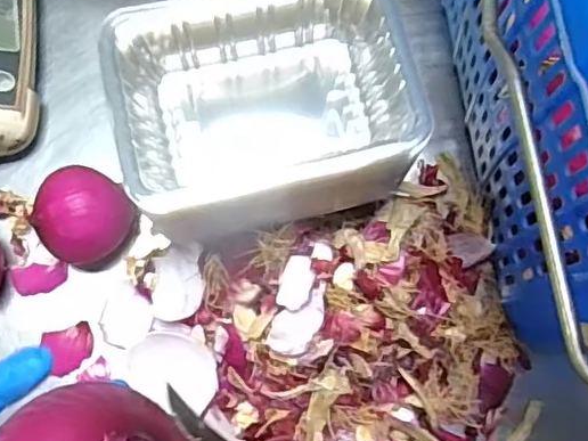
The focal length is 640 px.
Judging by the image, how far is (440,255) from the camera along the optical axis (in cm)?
47.0

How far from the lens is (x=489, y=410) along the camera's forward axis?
18.70 inches

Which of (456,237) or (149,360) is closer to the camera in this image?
(149,360)

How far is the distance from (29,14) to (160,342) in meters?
0.29

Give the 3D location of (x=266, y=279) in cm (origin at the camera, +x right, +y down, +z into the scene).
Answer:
(-2.0, 4.2, 45.5)

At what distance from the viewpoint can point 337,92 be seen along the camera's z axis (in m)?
0.43

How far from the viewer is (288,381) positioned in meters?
0.44

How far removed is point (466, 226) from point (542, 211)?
0.18 metres

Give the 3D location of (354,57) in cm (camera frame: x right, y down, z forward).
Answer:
(4.1, -10.9, 42.7)

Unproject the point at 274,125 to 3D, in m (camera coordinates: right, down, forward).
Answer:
(-0.014, -0.068, 0.460)

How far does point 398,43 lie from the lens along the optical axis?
382 millimetres

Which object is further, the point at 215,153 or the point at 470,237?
the point at 470,237

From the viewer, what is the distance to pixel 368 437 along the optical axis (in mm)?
446

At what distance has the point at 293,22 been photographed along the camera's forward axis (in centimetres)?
41.7

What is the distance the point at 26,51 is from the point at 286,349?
1.020ft

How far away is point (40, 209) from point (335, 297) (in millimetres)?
216

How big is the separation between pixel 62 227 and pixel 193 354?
5.03 inches

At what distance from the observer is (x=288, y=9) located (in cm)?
40.2

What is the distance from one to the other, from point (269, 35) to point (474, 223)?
0.21 metres

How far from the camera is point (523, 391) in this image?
482 millimetres
